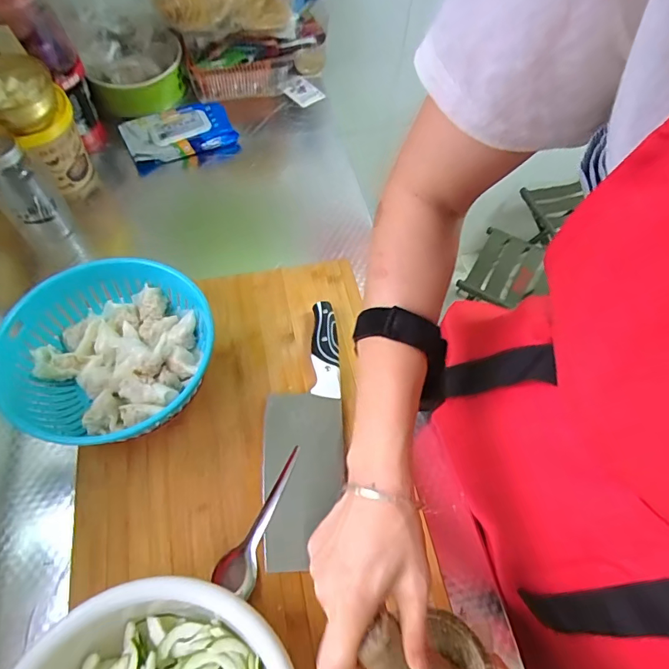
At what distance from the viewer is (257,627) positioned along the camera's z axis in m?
0.36

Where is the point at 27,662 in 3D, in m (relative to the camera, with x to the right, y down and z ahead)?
(-0.229, 0.246, 0.338)

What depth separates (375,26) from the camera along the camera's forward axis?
88.4 centimetres

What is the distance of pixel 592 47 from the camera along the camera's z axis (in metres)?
0.18

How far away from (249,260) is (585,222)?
0.80 metres

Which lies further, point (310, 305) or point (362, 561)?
point (310, 305)

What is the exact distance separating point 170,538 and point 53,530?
32.0cm

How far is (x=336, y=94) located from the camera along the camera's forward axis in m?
0.96

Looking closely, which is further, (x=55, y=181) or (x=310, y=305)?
(x=55, y=181)

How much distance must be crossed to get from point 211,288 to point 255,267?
351 mm

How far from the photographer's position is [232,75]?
770 millimetres

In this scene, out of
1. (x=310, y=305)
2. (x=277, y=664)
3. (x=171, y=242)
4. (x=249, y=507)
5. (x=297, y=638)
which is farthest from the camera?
(x=171, y=242)

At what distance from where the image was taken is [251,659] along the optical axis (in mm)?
380

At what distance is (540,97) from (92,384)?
1.584 ft

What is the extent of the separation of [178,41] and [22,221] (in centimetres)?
38.6

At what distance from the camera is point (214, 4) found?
0.67 meters

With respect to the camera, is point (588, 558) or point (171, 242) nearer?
point (588, 558)

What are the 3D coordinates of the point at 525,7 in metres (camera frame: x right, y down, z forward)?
(0.075, -0.129, 0.179)

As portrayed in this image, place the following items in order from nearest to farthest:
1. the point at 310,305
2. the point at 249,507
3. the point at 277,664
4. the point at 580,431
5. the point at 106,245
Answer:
the point at 580,431 → the point at 277,664 → the point at 249,507 → the point at 310,305 → the point at 106,245

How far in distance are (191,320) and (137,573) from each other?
0.871 feet

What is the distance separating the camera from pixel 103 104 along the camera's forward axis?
2.580 ft

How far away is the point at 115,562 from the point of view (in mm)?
441

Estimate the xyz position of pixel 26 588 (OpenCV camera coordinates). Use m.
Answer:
(-0.420, 0.346, 0.616)
